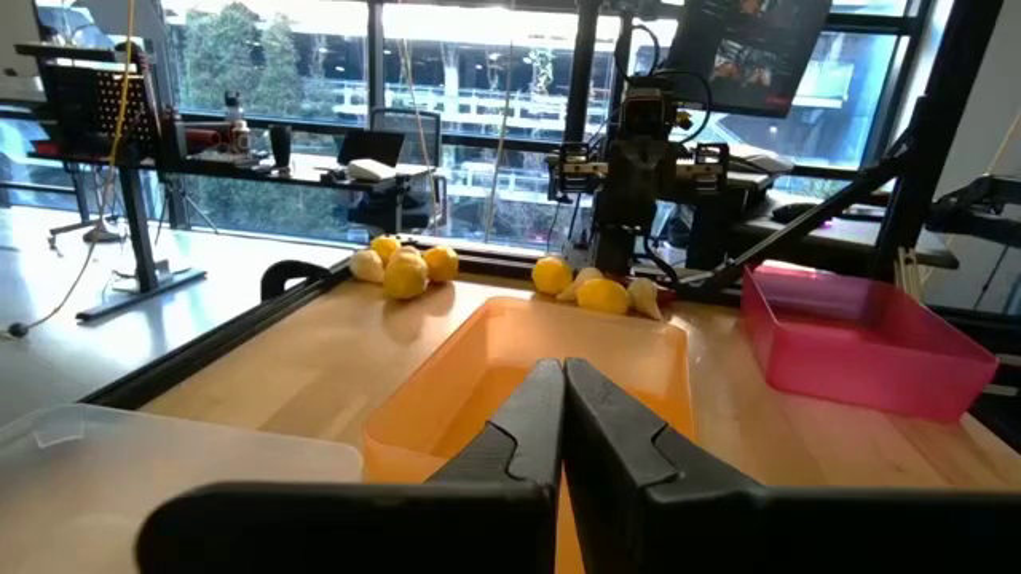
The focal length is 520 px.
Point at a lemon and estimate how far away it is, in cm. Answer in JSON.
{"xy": [600, 294], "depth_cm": 62.8}
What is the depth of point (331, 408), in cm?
41.8
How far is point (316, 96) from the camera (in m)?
3.38
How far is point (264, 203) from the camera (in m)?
3.62
